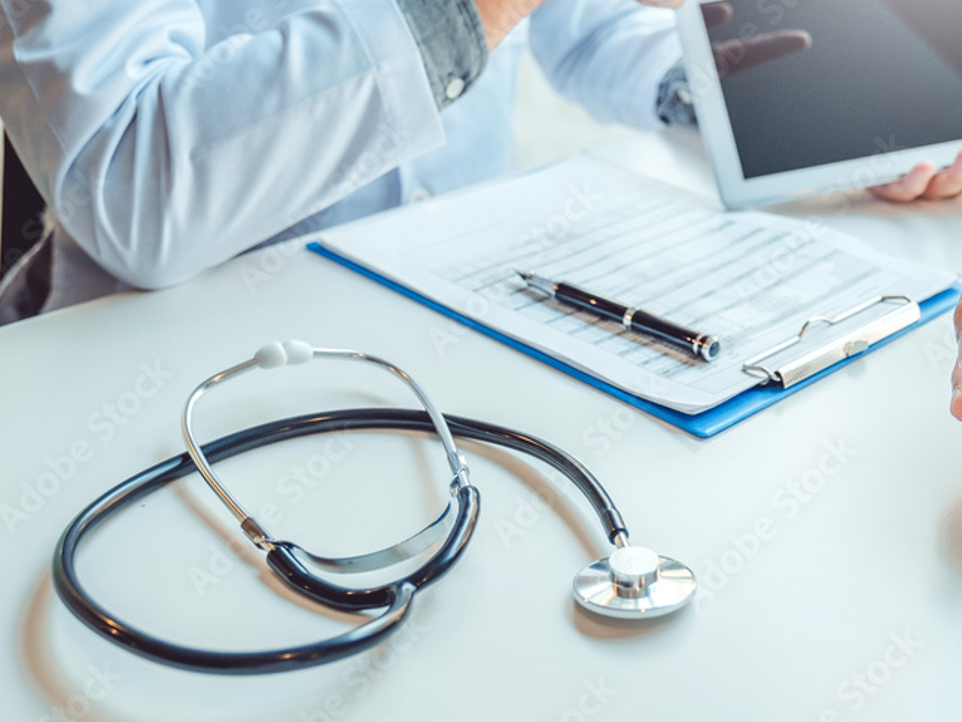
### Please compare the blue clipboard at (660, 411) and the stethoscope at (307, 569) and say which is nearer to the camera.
the stethoscope

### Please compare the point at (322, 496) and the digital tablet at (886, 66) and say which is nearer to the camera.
the point at (322, 496)

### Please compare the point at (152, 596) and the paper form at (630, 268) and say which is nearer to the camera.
the point at (152, 596)

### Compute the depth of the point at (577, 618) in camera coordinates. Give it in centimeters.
59 cm

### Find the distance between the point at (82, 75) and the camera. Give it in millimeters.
801 mm

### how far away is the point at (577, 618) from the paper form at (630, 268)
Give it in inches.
10 in

